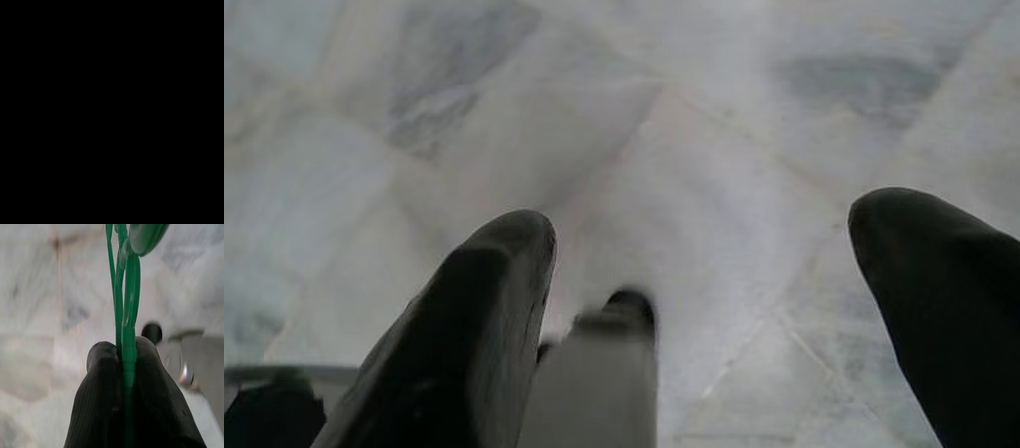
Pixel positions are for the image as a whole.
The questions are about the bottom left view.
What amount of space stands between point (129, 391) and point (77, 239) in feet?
2.127

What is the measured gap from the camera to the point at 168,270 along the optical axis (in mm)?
612

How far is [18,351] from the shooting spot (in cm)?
66.5

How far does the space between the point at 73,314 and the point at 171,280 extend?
1.131 feet

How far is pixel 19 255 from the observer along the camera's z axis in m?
0.624

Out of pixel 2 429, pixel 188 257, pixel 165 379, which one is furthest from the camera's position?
pixel 2 429

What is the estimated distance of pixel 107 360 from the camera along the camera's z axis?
0.069 m

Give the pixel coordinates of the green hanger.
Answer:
(125,289)

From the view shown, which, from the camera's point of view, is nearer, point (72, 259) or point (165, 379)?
point (165, 379)

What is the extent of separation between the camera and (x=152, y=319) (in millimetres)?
636

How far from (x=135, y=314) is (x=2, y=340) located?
71.0 cm

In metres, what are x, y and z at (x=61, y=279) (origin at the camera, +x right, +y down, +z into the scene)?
(-0.169, -0.189, 0.628)

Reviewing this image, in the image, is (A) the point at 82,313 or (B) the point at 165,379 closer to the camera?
(B) the point at 165,379

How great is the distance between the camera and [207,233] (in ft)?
1.953

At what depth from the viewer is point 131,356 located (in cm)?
7.0

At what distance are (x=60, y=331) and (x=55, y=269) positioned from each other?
21.0 centimetres

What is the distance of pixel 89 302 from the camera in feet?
2.082

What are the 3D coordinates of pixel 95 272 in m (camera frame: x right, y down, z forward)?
(-0.055, -0.210, 0.620)
